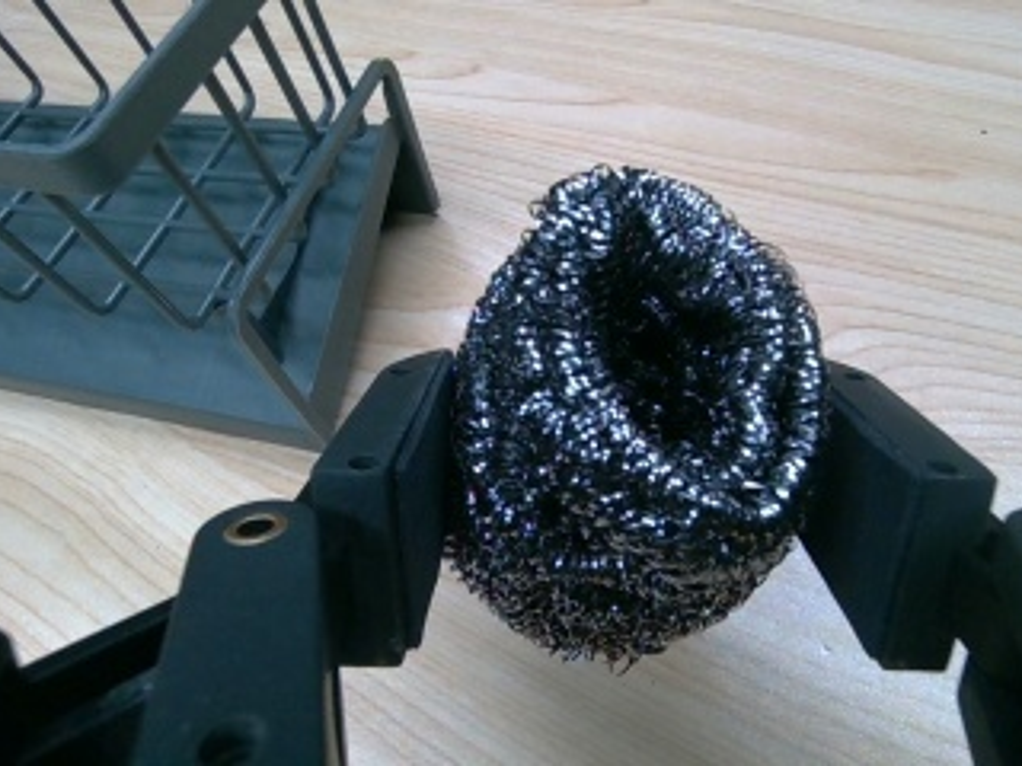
Teleop here, how wide is the scourer so I can set the jaws?
a) 8.7 cm
b) 4.4 cm
Answer: b) 4.4 cm
Please compute the straight-line distance between the basket near (138, 209) and the scourer near (595, 493).
a) 33.5 cm
b) 20.5 cm
Answer: b) 20.5 cm
Please report the distance between the lens and the basket.
a) 42.8 cm
b) 21.4 cm
c) 171.0 cm
d) 85.5 cm
Answer: b) 21.4 cm
Along its longest axis, how long is the scourer?
a) 6.2 cm
b) 10.9 cm
Answer: a) 6.2 cm
